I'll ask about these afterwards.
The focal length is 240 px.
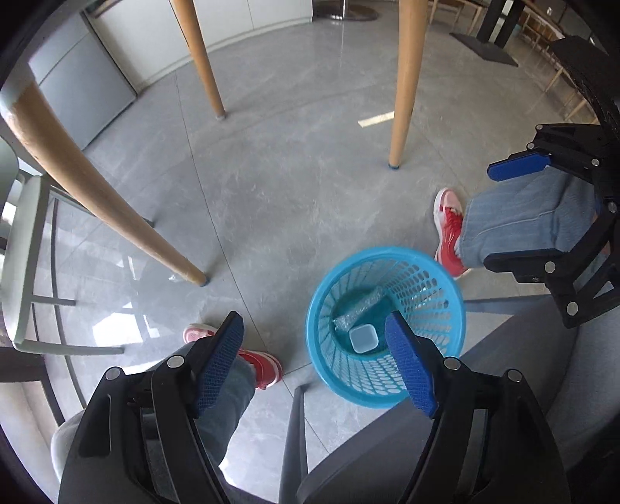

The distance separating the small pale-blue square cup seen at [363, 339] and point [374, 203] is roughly 14.8 in.
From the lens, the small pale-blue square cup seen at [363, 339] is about 20.4 in away.
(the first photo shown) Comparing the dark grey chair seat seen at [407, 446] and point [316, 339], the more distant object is point [316, 339].
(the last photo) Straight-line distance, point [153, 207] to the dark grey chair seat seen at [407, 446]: 35.4 in.
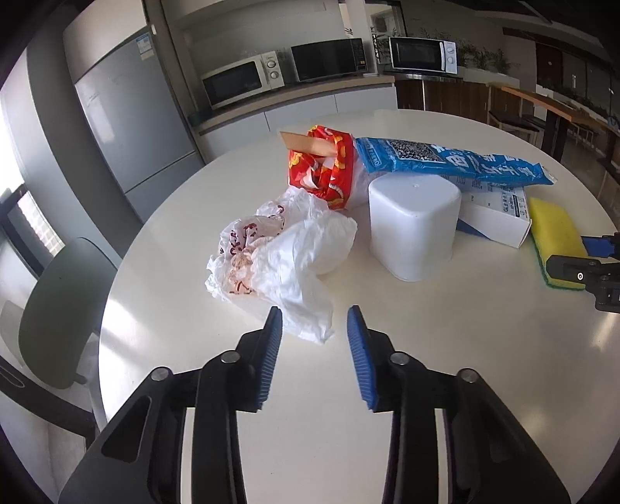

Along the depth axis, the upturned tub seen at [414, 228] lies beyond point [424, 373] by 2.8 in.
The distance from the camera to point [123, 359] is 6.4 in.
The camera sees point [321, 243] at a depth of 5.3 in.
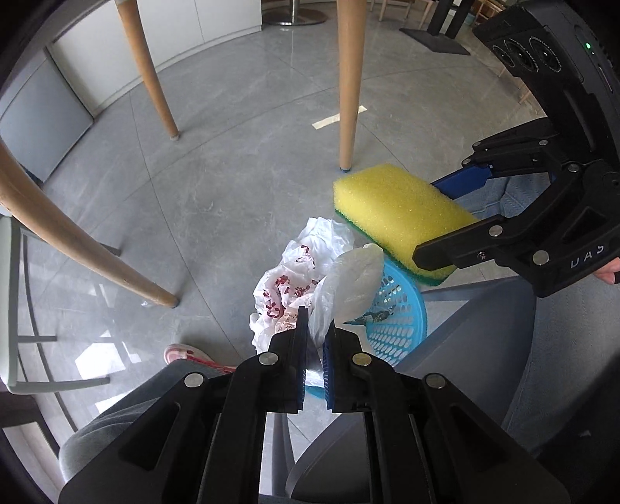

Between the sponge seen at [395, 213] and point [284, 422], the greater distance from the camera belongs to point [284, 422].
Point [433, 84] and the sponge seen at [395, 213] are 54.5 in apart.
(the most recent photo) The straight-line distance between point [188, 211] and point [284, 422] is 25.2 in.
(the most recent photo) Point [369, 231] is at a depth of 5.6 in.
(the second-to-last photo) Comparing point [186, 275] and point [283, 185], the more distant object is point [283, 185].
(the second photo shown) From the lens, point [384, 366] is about 2.9 in away.
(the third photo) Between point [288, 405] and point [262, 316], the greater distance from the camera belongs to point [262, 316].
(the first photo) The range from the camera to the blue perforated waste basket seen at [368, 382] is 15.4 in.
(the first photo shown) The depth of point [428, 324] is 17.6 in.
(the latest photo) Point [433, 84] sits 36.9 in from the camera.
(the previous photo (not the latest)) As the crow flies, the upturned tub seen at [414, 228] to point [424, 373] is 3.7 in.
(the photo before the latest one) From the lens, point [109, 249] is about 39.4 in away.
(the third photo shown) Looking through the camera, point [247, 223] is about 26.3 in away.
